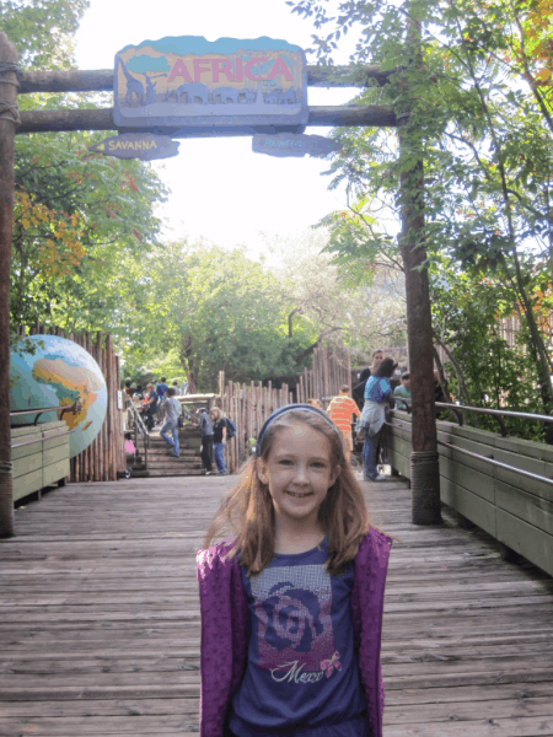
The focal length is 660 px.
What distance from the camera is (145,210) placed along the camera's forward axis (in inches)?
503

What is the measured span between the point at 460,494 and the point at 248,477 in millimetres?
4645

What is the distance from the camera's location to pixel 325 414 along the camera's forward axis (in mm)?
1917

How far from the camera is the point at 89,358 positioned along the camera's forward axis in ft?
35.9

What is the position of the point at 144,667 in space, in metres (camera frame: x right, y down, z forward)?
(-0.70, 1.59, 3.53)

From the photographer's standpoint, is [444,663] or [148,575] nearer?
[444,663]

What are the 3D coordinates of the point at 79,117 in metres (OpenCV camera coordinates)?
(-2.12, -2.70, 7.13)

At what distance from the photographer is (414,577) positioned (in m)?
4.94

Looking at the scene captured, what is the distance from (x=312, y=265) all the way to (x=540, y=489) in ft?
96.2

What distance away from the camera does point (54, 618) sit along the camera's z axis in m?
4.27

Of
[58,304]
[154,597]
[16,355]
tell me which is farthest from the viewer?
[58,304]

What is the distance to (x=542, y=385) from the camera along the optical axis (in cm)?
658

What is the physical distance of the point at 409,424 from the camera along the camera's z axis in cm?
843

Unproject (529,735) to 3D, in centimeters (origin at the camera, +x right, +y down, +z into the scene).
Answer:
(105, 153, 276)

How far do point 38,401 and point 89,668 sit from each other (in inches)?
263

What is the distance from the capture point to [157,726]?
2926mm

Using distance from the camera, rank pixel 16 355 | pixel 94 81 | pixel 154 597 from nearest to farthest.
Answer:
pixel 154 597
pixel 94 81
pixel 16 355

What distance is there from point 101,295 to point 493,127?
1581 centimetres

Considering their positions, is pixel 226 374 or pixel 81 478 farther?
pixel 226 374

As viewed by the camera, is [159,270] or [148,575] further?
[159,270]

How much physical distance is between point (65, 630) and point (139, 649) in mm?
590

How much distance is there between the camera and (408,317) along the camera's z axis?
6773 millimetres

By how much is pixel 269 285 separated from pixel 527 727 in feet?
107
